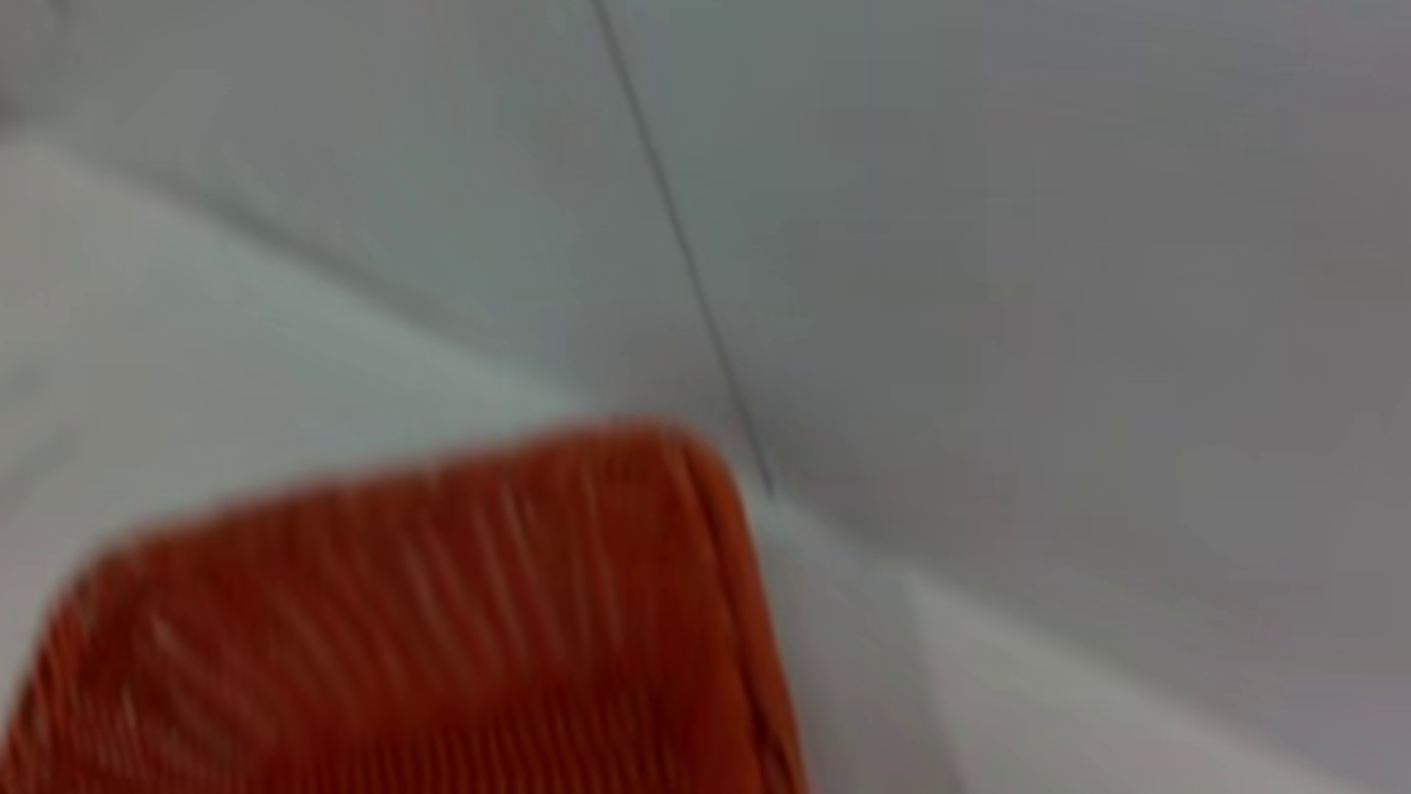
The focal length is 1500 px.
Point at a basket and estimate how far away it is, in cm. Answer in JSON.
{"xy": [502, 653], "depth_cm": 45.6}
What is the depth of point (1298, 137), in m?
0.263
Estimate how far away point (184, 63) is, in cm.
62.9
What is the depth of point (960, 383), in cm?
38.9
